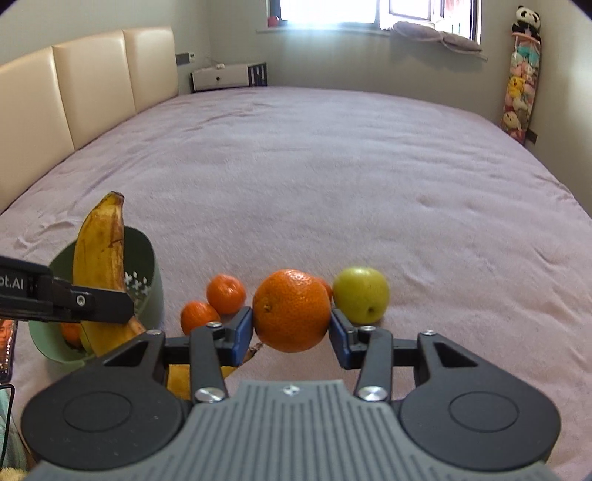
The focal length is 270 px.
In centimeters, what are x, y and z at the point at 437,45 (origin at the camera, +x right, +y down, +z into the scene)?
(114.4, -160.0, 151.7)

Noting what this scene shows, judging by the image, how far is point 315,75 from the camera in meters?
1.926

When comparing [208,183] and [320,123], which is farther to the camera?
[320,123]

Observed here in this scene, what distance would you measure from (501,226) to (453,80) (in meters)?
2.021

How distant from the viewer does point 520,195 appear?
0.524 m

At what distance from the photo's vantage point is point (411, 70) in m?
1.718

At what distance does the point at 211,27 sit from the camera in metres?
1.755

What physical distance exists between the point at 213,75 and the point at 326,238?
6.344 ft

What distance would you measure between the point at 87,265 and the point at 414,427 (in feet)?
0.569

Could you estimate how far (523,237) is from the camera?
1.301 feet

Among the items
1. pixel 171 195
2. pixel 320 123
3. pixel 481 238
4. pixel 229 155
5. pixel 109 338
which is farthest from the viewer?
pixel 320 123

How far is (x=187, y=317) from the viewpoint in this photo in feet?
0.906

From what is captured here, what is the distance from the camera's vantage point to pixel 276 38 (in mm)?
1777

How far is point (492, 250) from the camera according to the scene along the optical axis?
372 mm

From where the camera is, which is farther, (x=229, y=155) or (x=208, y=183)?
(x=229, y=155)

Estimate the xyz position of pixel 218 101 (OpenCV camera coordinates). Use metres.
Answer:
(-0.371, -0.747, 1.233)

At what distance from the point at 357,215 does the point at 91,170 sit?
0.817 metres

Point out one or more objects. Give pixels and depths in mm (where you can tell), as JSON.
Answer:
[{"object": "pink bedcover", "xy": [333, 177], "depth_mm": 556}, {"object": "low cabinet", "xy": [229, 76], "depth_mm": 1712}, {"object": "window", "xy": [333, 11]}, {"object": "cream headboard", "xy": [74, 84]}, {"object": "stem", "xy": [253, 351]}, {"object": "bowl", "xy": [150, 296], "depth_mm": 239}]
